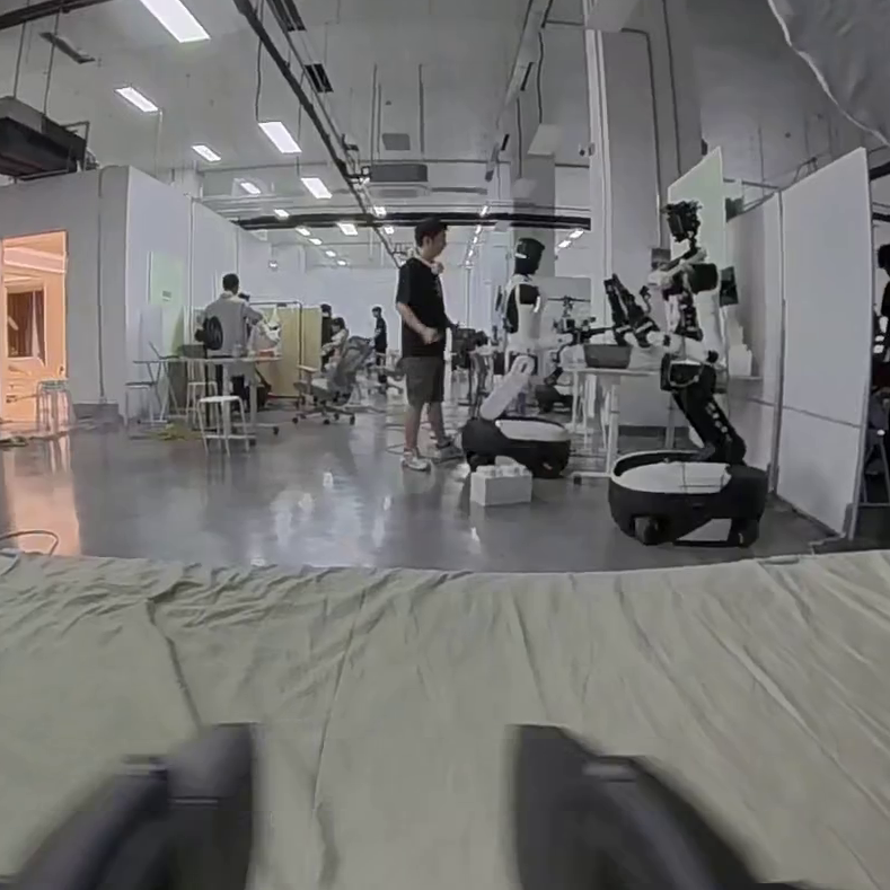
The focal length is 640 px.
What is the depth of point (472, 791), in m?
0.48
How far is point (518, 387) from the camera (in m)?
4.07
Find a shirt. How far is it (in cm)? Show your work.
Pixel: (417, 284)
Edges: (416, 255), (427, 357)
Span in the image = √((427 - 416)² + (357 - 255)²) = 103 px
Actual span ≈ 68.9 cm
Distance from the camera = focal length × actual span / span in the image = 640 × 68.9 / 103 = 428.1 cm
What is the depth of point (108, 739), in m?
0.53
